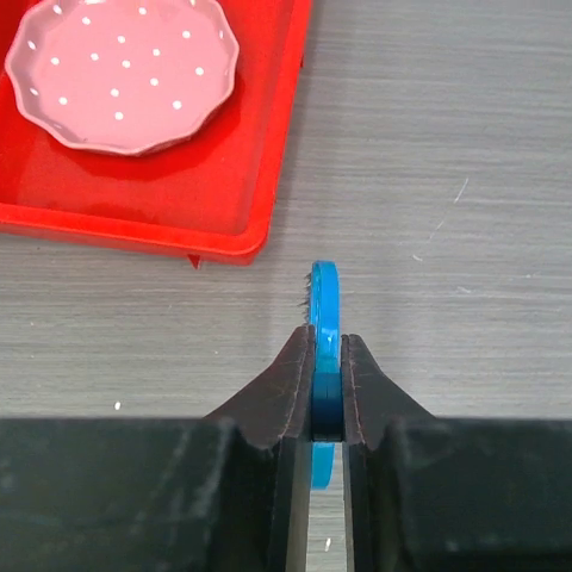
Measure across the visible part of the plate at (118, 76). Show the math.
Actual size: about 18.7 cm
Edge pixels: (10, 78), (234, 78)
Size in pixels = 234 - 10 = 224 px
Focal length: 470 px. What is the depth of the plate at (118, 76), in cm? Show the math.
Distance from the camera = focal length * actual size / size in pixels = 470 * 18.7 / 224 = 39.2 cm
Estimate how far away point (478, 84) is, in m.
0.46
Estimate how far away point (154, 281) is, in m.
0.38
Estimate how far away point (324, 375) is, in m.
0.11
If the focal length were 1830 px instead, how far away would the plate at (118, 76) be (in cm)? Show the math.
Distance from the camera = focal length * actual size / size in pixels = 1830 * 18.7 / 224 = 152.8 cm
